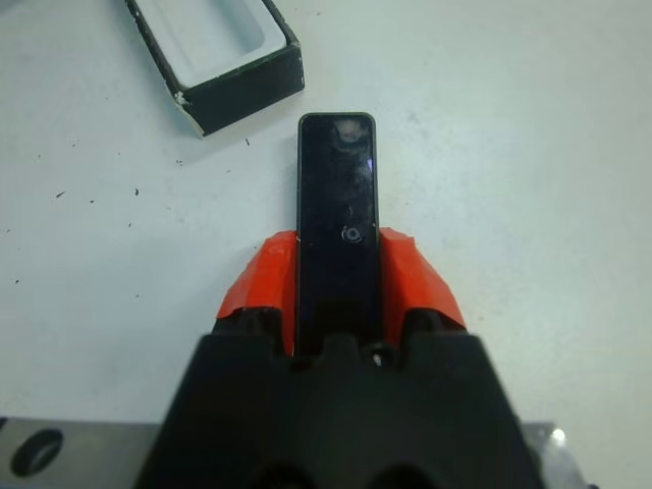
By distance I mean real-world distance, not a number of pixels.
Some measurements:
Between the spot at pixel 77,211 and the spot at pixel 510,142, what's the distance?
Approximately 0.176 m.

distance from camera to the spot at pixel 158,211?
Approximately 0.118 m.

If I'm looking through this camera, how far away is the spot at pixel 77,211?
Approximately 0.117 m.

